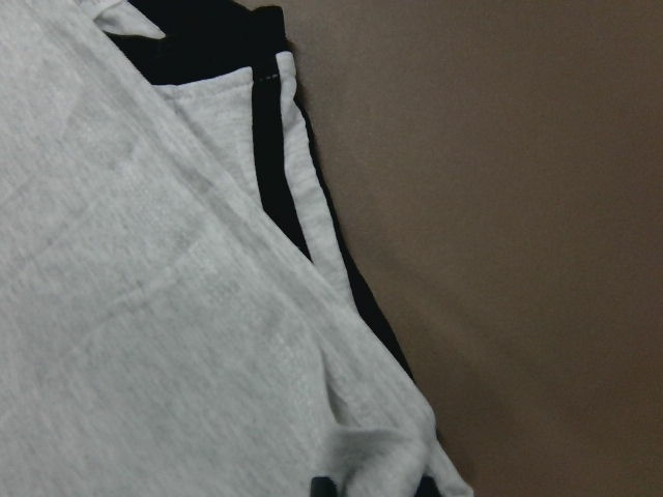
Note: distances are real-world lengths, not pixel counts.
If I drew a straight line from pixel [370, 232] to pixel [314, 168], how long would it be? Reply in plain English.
Pixel [314, 168] lies at a distance from pixel [370, 232] of about 3.1 cm.
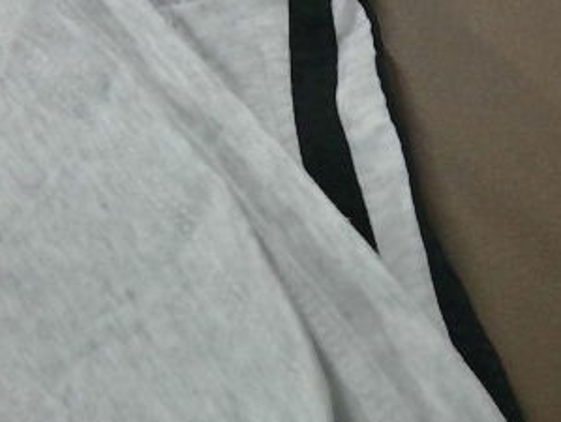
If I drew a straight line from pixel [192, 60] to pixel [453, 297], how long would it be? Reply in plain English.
Pixel [453, 297] lies at a distance from pixel [192, 60] of about 8.6 cm.
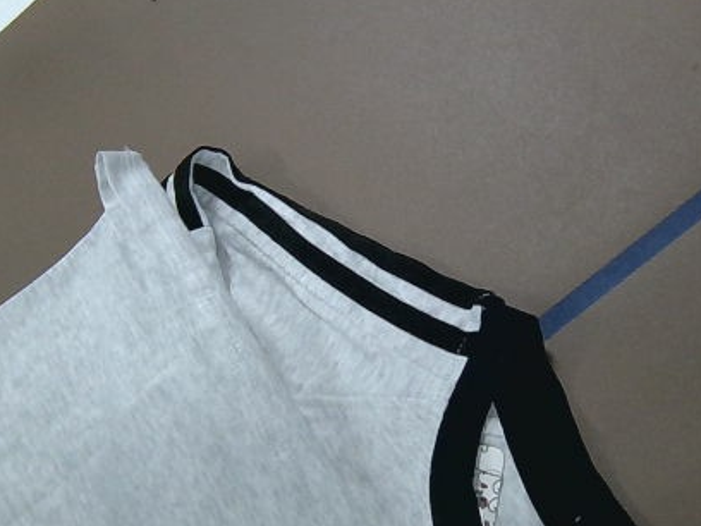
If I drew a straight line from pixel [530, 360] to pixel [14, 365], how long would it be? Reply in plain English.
Pixel [14, 365] lies at a distance from pixel [530, 360] of about 28.3 cm.
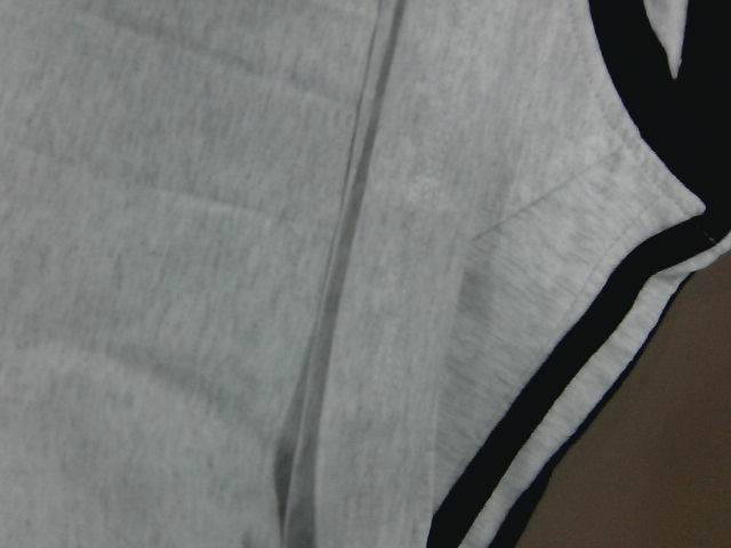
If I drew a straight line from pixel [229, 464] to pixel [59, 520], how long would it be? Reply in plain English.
Pixel [59, 520] lies at a distance from pixel [229, 464] of about 4.8 cm.
